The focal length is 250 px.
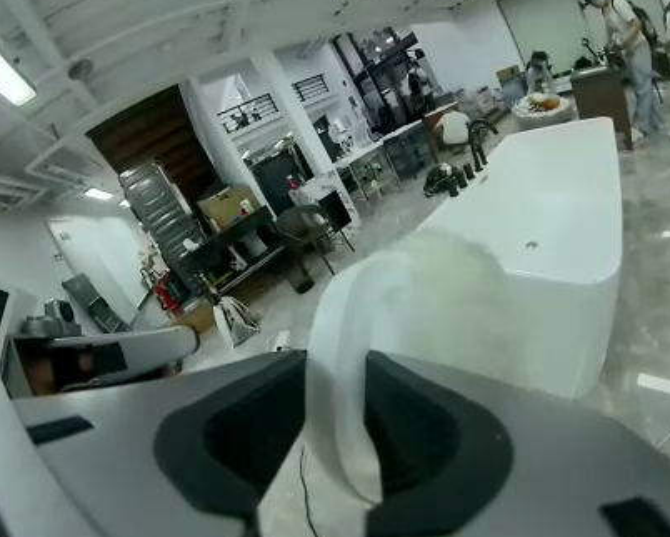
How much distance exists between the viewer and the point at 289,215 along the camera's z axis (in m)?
2.520

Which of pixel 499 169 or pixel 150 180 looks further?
pixel 150 180

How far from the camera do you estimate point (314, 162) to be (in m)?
3.049

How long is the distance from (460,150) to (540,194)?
2762 millimetres

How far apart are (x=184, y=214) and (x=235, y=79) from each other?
7.450 meters

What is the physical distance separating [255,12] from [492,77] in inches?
224.37

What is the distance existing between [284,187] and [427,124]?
9.181ft

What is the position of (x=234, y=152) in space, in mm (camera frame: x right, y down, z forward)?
(-1250, -1392, 2746)

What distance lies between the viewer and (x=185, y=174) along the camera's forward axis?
3.709m

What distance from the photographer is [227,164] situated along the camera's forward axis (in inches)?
120.75

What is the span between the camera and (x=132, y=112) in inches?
90.64

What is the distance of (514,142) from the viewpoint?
1.364 m

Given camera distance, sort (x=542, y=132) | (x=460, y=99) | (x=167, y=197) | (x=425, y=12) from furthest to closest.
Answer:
(x=460, y=99), (x=425, y=12), (x=167, y=197), (x=542, y=132)

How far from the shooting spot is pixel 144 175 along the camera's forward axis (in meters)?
2.350

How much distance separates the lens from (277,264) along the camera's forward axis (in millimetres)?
3092

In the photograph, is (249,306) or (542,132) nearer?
(542,132)

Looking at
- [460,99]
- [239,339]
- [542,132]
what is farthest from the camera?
[460,99]

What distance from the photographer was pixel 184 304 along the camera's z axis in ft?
9.836

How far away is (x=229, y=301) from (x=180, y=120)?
2.841 m

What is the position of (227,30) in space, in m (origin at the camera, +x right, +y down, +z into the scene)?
(-1.230, -2.597, 1.932)

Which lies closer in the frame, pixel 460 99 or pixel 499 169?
pixel 499 169

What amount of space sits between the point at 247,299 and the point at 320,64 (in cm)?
941.0

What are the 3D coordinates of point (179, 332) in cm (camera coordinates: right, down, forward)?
(-11.2, 4.9, 16.7)
